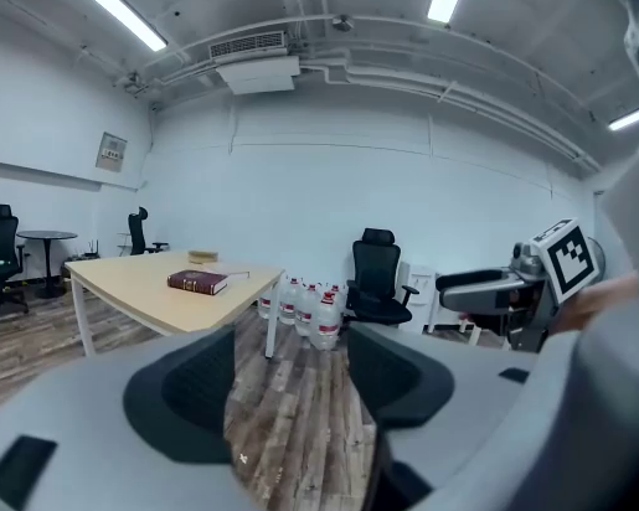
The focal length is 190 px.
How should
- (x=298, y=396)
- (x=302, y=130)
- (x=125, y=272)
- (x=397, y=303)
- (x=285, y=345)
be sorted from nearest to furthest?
(x=125, y=272), (x=298, y=396), (x=285, y=345), (x=397, y=303), (x=302, y=130)

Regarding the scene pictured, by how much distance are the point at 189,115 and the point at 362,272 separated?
11.354ft

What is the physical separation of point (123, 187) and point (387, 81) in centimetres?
401.3

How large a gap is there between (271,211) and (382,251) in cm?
135.4

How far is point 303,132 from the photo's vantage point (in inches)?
80.04

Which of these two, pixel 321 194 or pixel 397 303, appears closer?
pixel 397 303

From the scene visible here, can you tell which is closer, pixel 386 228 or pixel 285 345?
pixel 285 345

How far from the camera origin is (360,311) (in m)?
1.575

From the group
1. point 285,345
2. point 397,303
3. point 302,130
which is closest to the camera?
point 285,345

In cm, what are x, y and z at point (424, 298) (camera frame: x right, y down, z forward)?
(112.4, 46.7, 191.0)

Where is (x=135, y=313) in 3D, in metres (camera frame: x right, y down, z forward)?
(-0.562, 0.203, 0.415)

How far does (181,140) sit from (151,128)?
90.1 cm

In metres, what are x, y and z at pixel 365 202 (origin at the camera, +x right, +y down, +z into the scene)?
(0.536, -0.596, 2.092)

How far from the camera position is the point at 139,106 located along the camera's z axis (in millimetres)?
1620

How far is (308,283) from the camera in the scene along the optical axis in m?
2.044

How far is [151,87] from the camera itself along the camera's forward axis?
4.735 feet

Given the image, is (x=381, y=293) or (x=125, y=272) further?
(x=381, y=293)

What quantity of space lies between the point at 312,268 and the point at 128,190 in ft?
10.607

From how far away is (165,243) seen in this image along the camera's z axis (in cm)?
225.5

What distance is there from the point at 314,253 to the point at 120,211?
3.170m

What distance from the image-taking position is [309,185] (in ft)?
6.891

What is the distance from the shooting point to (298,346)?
1652 millimetres

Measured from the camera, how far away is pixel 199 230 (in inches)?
88.07
